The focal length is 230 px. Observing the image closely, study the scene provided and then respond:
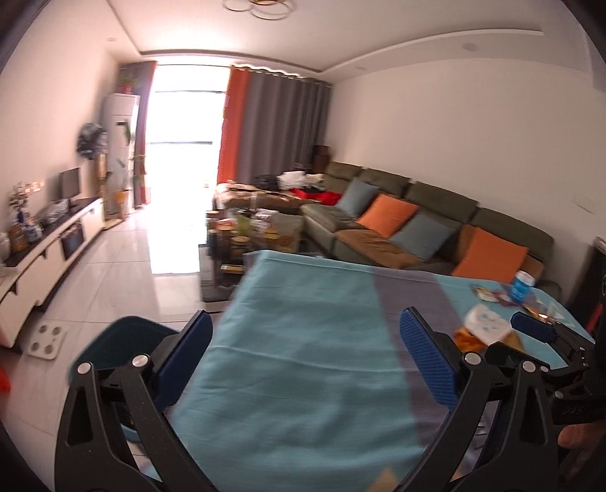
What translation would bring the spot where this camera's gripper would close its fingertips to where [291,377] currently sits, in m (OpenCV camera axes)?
(-0.014, 0.104, 0.084)

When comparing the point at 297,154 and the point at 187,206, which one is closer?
the point at 187,206

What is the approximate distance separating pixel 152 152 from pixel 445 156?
156.13 inches

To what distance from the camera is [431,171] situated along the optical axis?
1958mm

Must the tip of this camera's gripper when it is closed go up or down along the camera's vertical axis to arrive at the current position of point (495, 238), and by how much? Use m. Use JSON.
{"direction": "up", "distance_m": 0.073}

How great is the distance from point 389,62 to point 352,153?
4.700 feet

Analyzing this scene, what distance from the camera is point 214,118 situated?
123.23 inches

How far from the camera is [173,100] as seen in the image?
105.52 inches

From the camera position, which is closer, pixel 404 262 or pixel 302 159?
pixel 404 262

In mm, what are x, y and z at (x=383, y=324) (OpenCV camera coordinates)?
(116, 119, 321)

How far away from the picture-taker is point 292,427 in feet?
0.523

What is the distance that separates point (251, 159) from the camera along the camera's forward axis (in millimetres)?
3457

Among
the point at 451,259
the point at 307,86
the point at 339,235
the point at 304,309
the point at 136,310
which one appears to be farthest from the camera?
the point at 307,86

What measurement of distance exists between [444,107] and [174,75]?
12.218 feet

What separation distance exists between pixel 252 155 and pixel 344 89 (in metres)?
1.865

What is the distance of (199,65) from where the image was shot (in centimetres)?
252.5

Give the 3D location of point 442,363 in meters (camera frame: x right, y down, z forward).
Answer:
(0.050, 0.044, 0.066)

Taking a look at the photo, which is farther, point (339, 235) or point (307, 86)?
point (307, 86)

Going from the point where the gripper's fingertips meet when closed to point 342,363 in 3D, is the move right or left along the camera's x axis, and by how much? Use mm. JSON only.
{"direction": "right", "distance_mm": 43}

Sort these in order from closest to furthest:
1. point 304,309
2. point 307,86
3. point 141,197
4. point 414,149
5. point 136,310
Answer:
point 304,309 → point 136,310 → point 414,149 → point 141,197 → point 307,86

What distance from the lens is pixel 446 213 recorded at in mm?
1617

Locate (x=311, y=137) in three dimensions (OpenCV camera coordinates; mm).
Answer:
(109, -1825, 3680)

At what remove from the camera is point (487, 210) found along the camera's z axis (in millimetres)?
1366

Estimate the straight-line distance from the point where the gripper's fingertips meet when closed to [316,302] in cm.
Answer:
22.6

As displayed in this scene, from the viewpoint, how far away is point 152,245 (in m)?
1.940

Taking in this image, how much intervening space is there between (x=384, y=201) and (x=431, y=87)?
1432 millimetres

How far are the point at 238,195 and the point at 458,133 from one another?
2.274m
